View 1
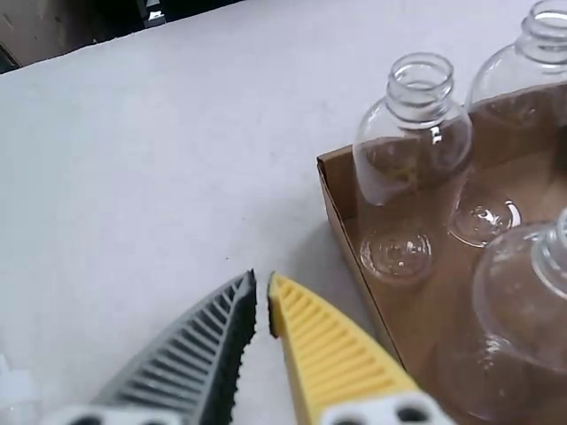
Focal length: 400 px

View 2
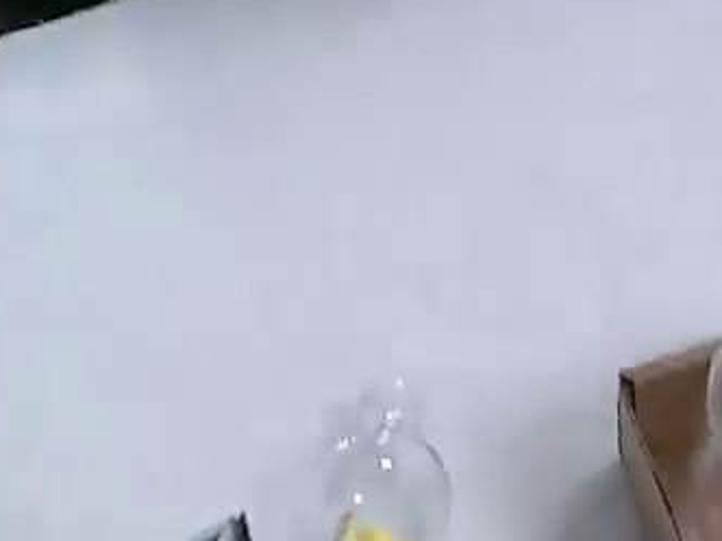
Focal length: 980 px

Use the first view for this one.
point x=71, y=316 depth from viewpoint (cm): 24.0
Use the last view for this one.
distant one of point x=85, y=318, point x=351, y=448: point x=85, y=318
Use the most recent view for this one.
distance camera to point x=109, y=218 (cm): 40.0
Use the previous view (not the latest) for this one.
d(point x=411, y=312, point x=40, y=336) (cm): 21.4
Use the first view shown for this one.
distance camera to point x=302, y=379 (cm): 9.2
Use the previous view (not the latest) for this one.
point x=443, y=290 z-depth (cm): 21.9
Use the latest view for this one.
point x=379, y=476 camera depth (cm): 30.4
